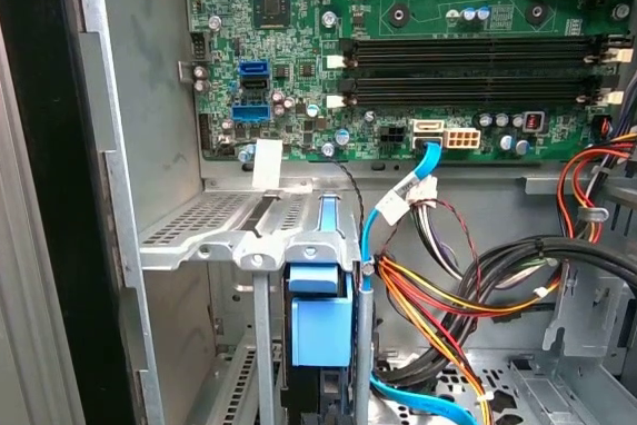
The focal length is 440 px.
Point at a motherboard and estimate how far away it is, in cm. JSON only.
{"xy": [500, 76], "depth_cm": 24.9}
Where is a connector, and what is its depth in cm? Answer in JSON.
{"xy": [460, 137], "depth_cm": 25.6}
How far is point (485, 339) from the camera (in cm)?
32.7
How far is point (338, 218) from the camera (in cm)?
21.5
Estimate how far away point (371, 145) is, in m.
0.27
